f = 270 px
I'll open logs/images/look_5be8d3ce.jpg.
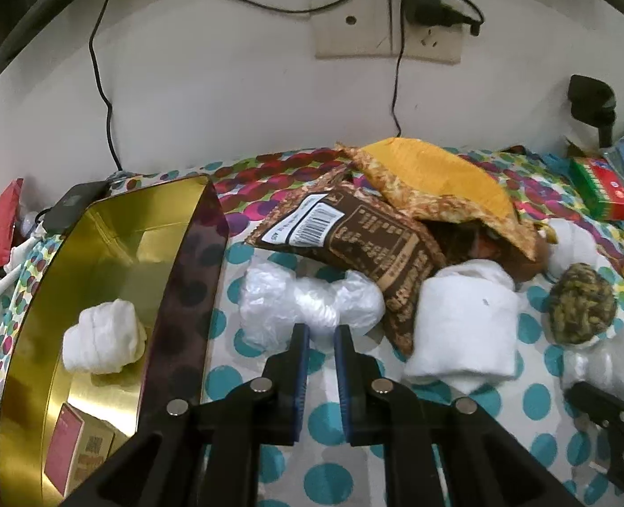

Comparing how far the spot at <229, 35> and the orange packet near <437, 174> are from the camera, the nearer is the orange packet near <437, 174>.
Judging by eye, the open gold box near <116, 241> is 236 millimeters from the camera.
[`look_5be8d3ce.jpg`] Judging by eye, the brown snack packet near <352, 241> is 137 millimeters from the camera.
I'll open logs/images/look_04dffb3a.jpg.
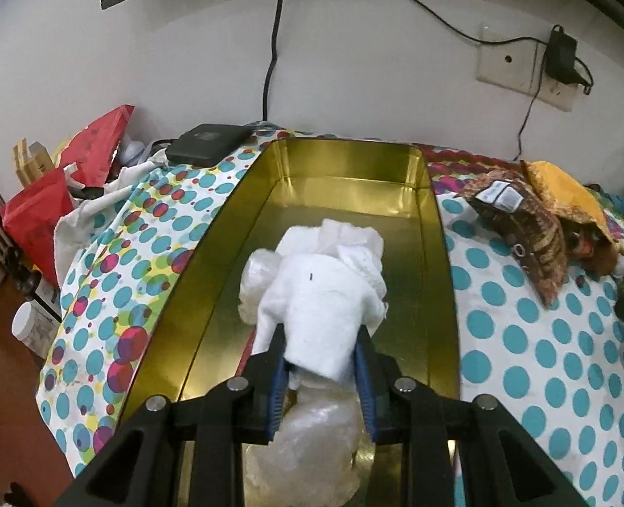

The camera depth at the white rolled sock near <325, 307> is 101 millimeters.
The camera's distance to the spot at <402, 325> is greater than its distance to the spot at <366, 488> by 68 millimeters.
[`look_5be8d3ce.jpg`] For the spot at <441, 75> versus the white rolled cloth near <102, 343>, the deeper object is the spot at <441, 75>.
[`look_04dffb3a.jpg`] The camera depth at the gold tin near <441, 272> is 155 millimeters.
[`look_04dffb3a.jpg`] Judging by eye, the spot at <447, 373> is 115 millimeters from the camera.
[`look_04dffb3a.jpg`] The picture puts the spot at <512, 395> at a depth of 129 millimeters.
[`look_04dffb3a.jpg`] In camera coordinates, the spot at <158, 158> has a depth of 356 millimeters.
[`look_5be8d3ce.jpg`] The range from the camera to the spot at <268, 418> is 67 millimeters.
